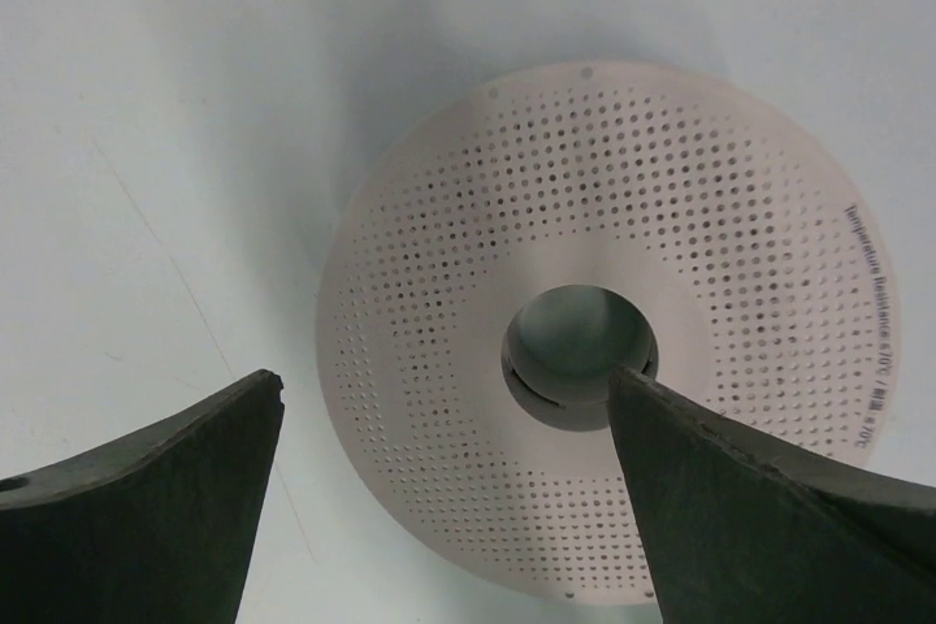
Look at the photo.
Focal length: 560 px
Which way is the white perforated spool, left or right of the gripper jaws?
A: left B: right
B
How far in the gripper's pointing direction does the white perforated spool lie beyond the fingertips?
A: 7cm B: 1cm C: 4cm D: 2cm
A
